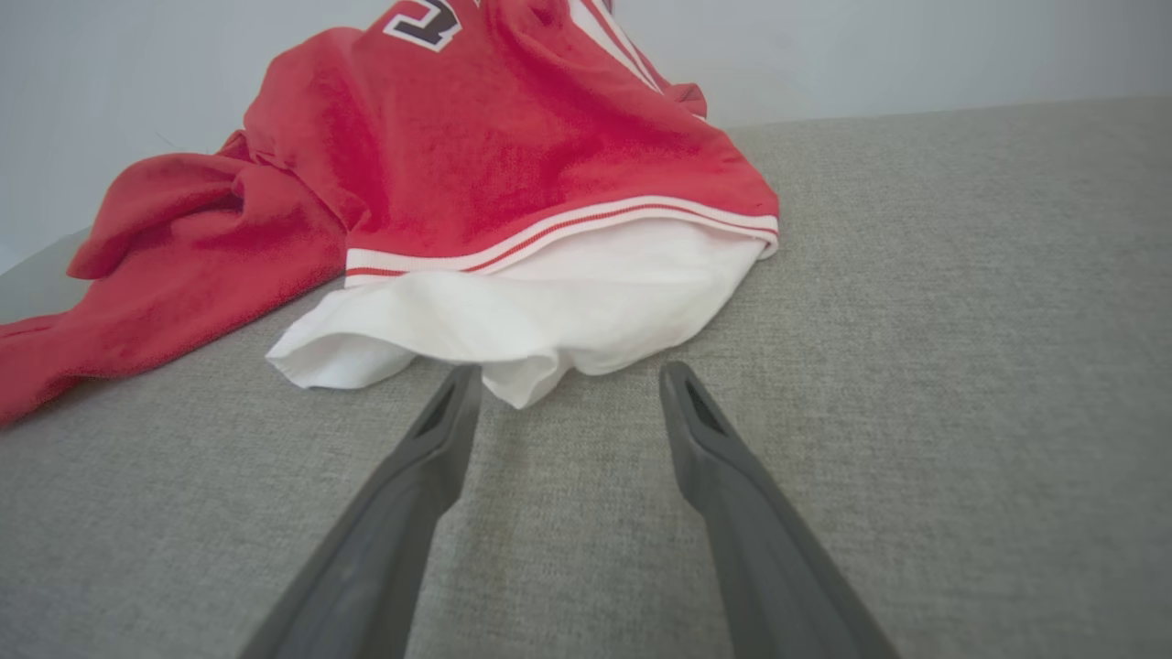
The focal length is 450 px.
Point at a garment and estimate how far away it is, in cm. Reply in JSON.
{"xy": [470, 134], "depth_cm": 16.5}
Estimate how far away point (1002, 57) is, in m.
0.305
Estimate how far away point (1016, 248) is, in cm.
13.2
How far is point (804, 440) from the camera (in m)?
0.103
